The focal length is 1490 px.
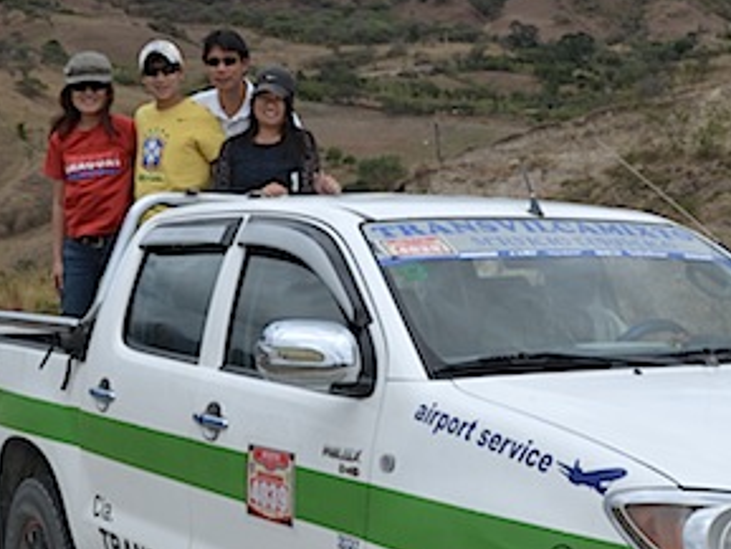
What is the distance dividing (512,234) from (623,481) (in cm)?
163

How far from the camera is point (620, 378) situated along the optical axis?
4.07 metres

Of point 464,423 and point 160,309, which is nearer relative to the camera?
point 464,423

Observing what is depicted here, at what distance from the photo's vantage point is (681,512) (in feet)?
10.4

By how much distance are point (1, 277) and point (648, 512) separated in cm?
3558

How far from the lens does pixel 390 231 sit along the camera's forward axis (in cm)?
465

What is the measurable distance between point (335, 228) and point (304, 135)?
292cm

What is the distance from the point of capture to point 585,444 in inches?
135

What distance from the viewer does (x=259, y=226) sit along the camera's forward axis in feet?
16.7

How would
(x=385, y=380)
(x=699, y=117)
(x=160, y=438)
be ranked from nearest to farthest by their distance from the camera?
1. (x=385, y=380)
2. (x=160, y=438)
3. (x=699, y=117)

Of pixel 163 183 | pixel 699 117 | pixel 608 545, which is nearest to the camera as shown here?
pixel 608 545

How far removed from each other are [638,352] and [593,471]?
1086 mm

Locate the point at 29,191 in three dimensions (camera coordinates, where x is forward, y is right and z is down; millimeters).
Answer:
(65312, -14502, -3584)

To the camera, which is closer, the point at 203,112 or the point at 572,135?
the point at 203,112

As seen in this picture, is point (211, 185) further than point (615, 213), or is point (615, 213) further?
point (211, 185)

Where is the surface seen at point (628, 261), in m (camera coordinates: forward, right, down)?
(4.84, 0.86, -0.04)

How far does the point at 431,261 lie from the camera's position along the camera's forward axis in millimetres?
4523

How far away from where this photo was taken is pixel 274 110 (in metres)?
7.21

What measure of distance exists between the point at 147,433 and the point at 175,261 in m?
0.69

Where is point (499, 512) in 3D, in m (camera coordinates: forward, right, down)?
(3.54, 0.32, 0.57)

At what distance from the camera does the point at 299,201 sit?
16.7 feet

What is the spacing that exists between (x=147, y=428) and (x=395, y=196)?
120 centimetres

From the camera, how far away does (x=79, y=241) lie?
26.1 ft
